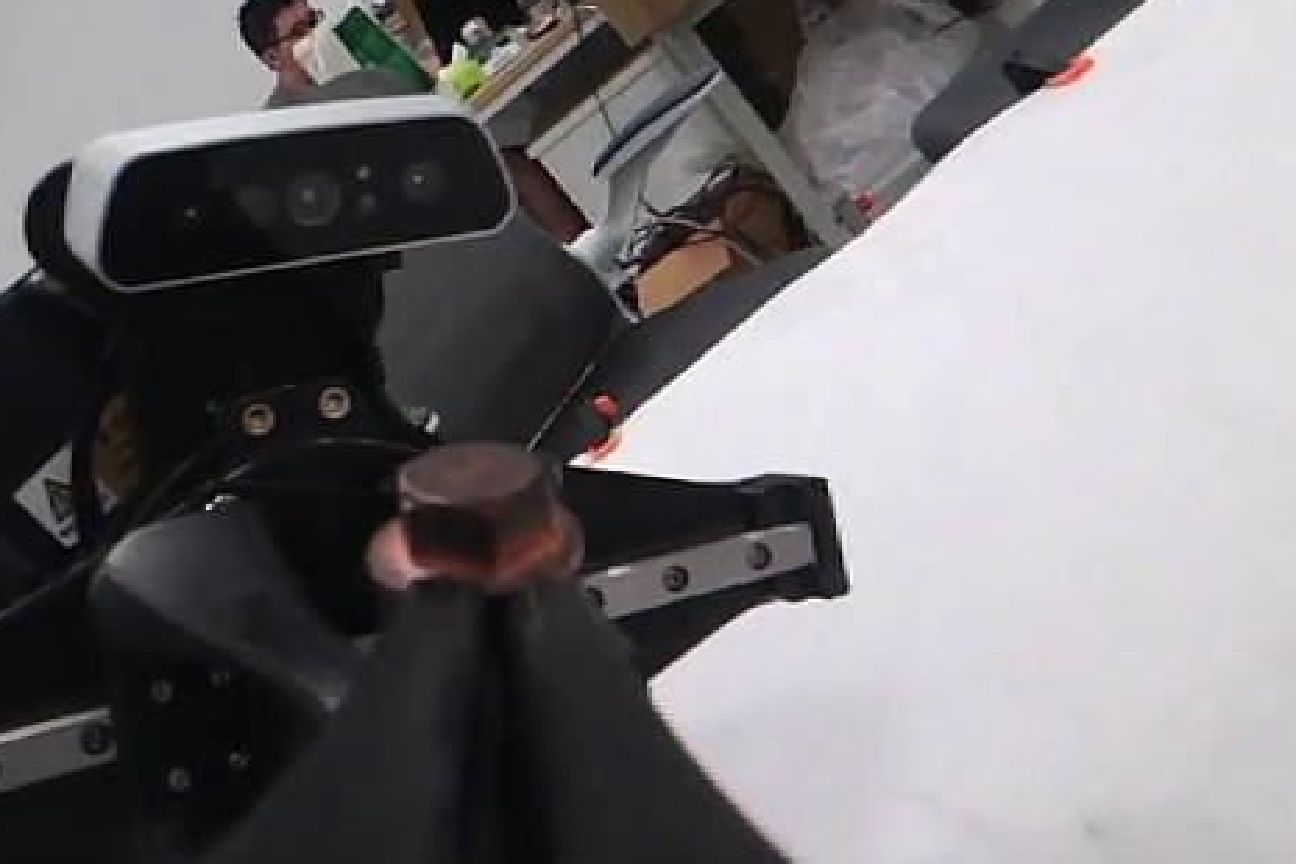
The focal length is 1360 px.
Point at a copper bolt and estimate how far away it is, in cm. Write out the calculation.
Location: (483, 517)
Opposite edges: (399, 515), (567, 515)
Size in pixels = 567 − 399 = 168 px
True size ≈ 1.5 cm
Distance = focal length × true size / size in pixels = 1360 × 1.5 / 168 = 12.1 cm
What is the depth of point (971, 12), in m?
2.179
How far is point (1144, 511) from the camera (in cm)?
37.0
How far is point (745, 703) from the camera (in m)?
0.428
